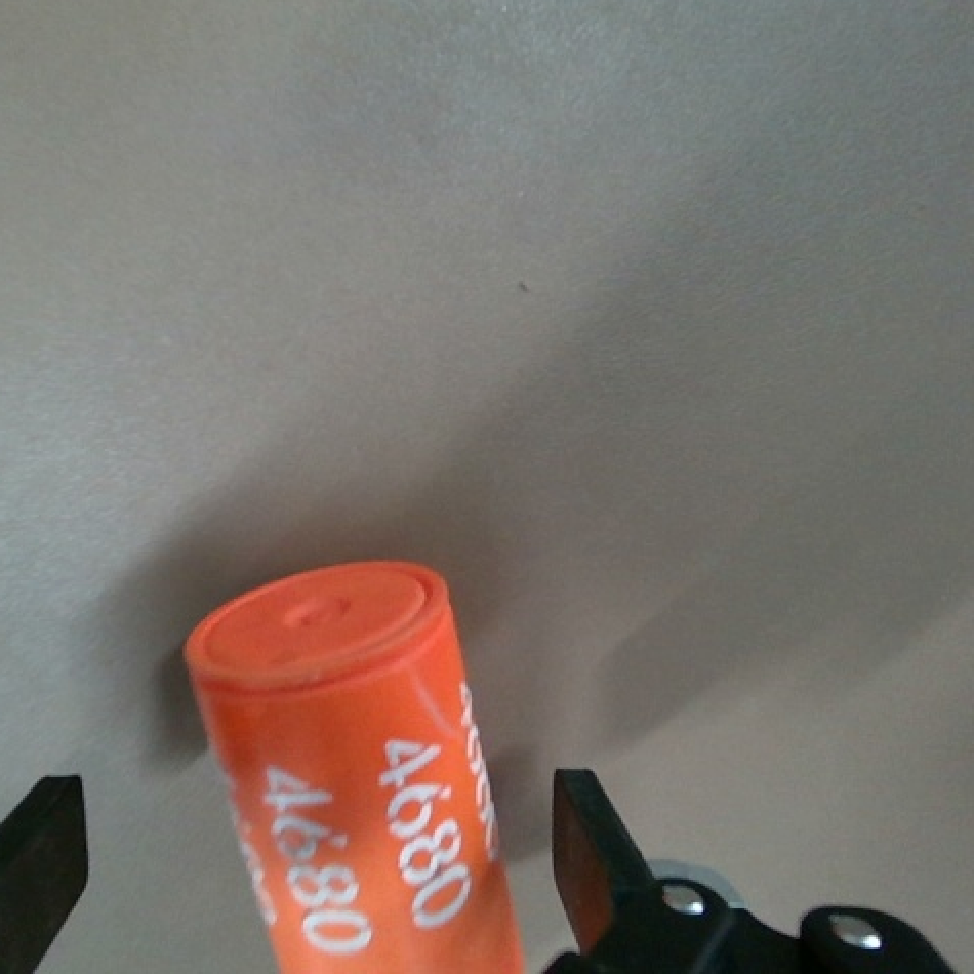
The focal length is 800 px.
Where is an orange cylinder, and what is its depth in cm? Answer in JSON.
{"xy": [333, 696], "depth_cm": 11.7}
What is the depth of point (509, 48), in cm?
13.6
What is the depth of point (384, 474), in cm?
15.4
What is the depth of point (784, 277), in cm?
14.6
